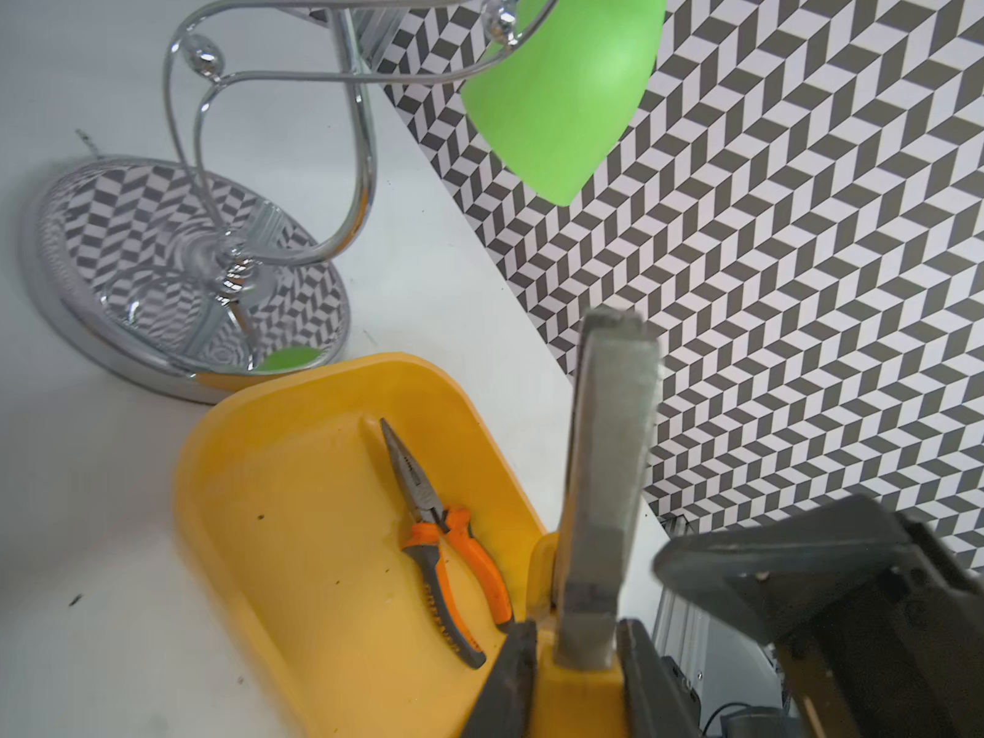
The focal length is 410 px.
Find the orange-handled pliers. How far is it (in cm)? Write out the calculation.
Position in the image: (436, 521)
Opposite edges: (408, 554), (469, 523)
Apparent span = √((469 − 408)² + (554 − 523)²) = 68 px
Real span ≈ 4.5 cm
Depth = focal length × real span / apparent span = 410 × 4.5 / 68 = 27.1 cm
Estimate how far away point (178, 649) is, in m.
0.184
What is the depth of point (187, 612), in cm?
19.1
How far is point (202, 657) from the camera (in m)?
0.189
